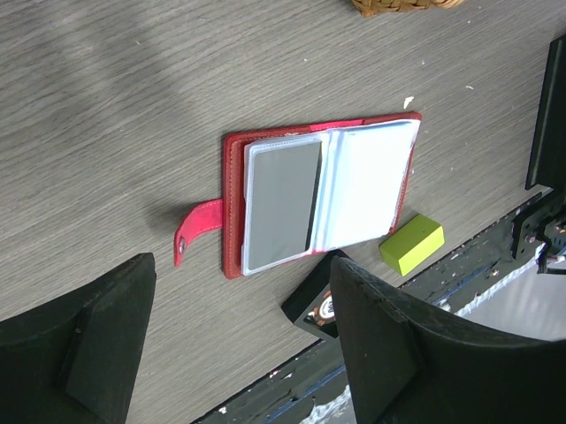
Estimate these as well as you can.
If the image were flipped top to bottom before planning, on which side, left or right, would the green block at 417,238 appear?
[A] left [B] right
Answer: B
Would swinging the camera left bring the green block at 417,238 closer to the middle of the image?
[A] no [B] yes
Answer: A
